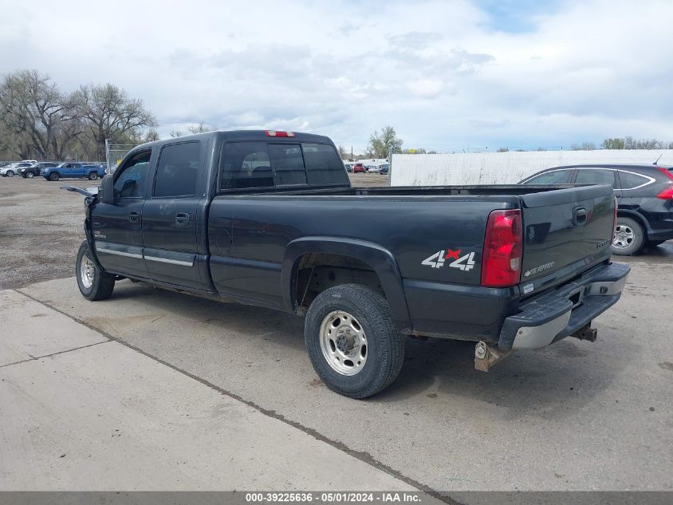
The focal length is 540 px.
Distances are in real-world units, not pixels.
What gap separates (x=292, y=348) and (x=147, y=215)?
6.65 ft

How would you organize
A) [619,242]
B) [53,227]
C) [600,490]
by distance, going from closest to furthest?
1. [600,490]
2. [619,242]
3. [53,227]

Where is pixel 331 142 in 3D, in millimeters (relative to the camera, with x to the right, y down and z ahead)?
(-60, -1267, 6246)

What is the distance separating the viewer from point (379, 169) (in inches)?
2805

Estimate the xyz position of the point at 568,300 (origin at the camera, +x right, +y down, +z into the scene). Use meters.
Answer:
(1.55, 0.32, 3.62)

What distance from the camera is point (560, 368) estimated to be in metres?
4.46

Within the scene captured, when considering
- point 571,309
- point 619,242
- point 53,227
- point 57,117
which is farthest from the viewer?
point 57,117

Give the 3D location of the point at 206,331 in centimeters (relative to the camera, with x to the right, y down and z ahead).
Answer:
(-134, 82, 562)

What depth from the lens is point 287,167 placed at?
5.59 meters

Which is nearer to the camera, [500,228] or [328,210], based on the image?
[500,228]

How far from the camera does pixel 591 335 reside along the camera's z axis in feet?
13.6

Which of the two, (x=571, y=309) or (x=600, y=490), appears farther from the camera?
(x=571, y=309)

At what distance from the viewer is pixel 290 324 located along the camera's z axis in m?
5.84

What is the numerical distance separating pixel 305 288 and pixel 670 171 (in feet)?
25.8

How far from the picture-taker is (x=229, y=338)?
5388 mm

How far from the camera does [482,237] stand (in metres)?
3.16

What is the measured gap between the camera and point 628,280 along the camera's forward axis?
25.0ft

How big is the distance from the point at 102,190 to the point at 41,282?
2754mm

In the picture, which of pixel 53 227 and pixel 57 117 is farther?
pixel 57 117

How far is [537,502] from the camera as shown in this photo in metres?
2.74

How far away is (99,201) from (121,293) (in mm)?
1436

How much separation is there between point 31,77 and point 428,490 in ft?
260

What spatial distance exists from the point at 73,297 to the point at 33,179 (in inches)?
1958
